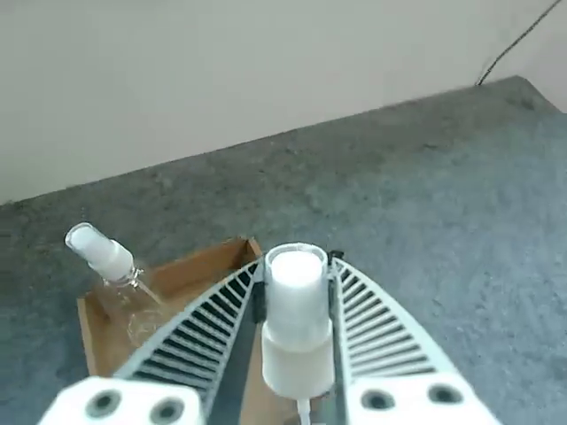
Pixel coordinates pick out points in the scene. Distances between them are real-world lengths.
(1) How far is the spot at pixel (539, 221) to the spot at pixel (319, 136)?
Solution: The distance is about 281 millimeters.
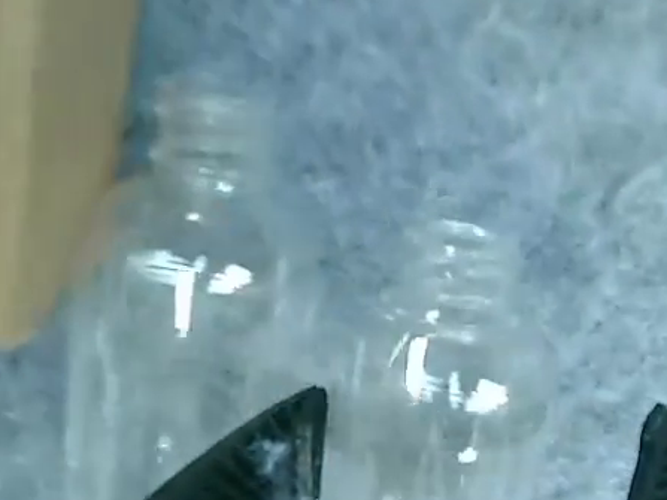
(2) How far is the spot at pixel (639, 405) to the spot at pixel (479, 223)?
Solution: The distance is about 55 millimeters.
